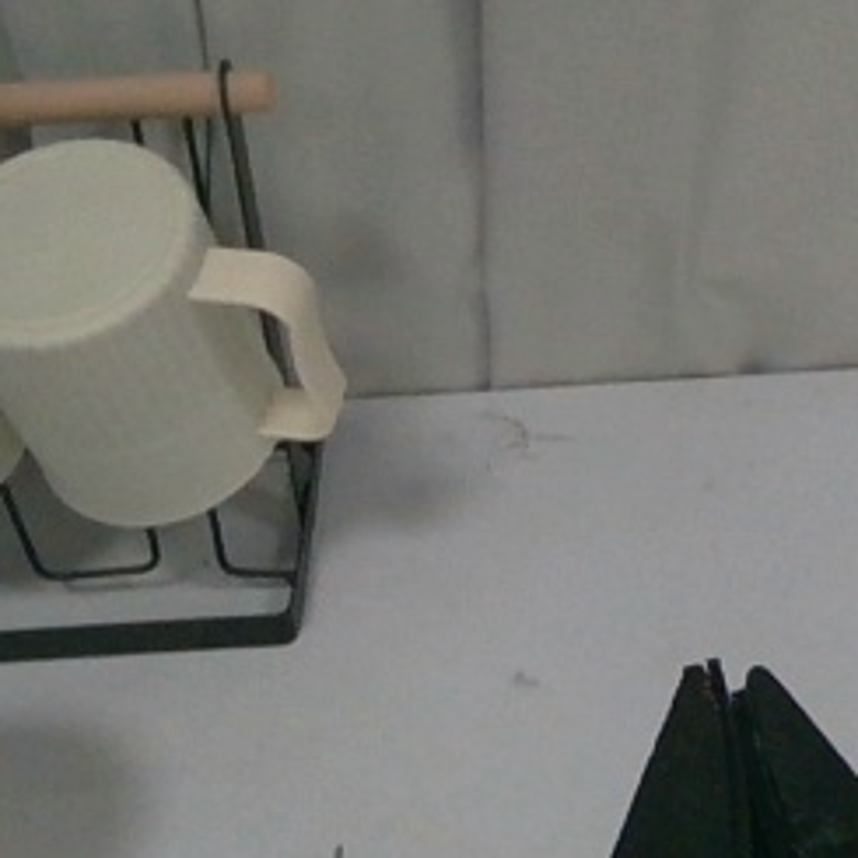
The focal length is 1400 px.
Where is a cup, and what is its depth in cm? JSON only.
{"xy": [92, 302], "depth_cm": 37.4}
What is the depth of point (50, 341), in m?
0.37
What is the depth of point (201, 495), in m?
0.44
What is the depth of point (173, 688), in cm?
46.7
